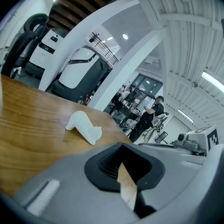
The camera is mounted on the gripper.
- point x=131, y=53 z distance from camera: 0.8 metres
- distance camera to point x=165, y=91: 2.6 metres
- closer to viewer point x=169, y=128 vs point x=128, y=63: point x=128, y=63
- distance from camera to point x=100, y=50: 4.3 metres
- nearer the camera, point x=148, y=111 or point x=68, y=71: point x=68, y=71
